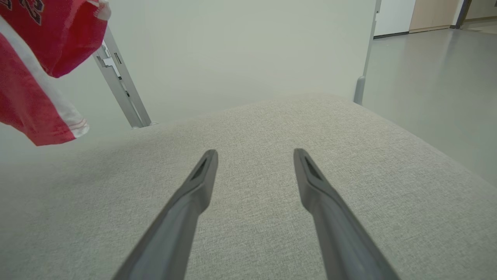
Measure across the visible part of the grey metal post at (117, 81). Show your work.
Real span ~ 8.1 cm
Edges: (108, 86), (129, 75)
Span in the image = sqrt((129 - 108)**2 + (86 - 75)**2) = 24 px
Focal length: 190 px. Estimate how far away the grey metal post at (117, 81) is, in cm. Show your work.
Depth = focal length * real span / span in the image = 190 * 8.1 / 24 = 64.1 cm
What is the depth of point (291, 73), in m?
0.77
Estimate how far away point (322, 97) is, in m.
0.45
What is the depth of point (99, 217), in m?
0.22
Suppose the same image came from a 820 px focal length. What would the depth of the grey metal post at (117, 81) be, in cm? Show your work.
Depth = focal length * real span / span in the image = 820 * 8.1 / 24 = 276.8 cm
